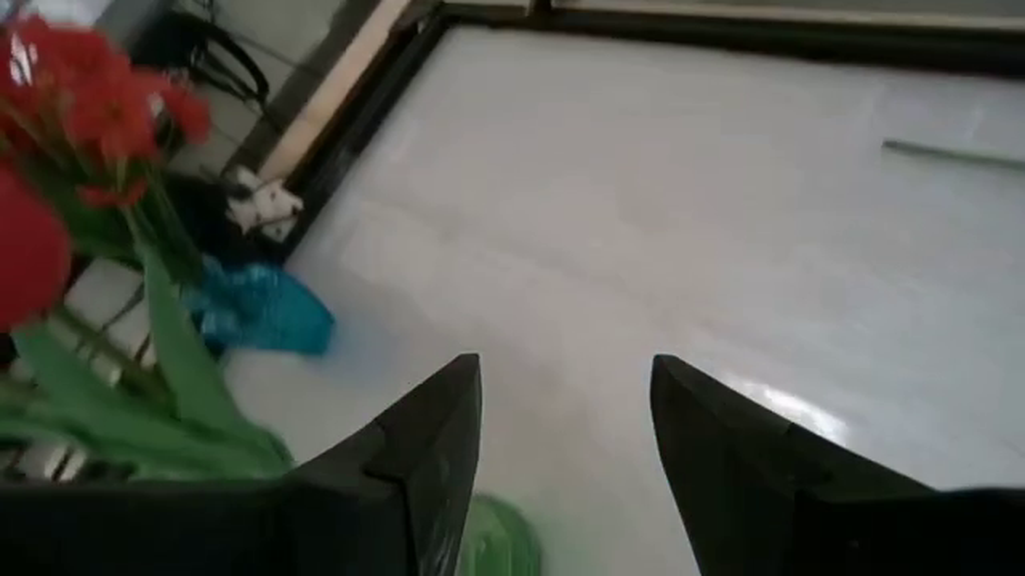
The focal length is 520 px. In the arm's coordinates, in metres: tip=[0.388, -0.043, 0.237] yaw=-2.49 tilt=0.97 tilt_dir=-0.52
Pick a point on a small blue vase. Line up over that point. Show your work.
Small blue vase: at (258, 311)
Where the gripper would land: (746, 503)
Offset right in the picture ~ -0.348 m
Offset up in the picture ~ 0.164 m
Picture right, in the arm's axes = (cos(yaw), sin(yaw)) = (cos(-2.49), sin(-2.49)) = (-0.795, -0.606)
Picture up, in the arm's axes = (-sin(yaw), cos(yaw)) = (0.606, -0.795)
Move = offset right * picture right + offset up * picture up = -0.348 * (-0.795, -0.606) + 0.164 * (0.606, -0.795) = (0.376, 0.081) m
New position = tip + move = (0.388, -0.043) + (0.376, 0.081) = (0.764, 0.038) m
Length of the move = sqrt(0.376**2 + 0.081**2) = 0.385 m
Lined up to begin with (within 0.02 m)? 0.385 >= 0.02, so no
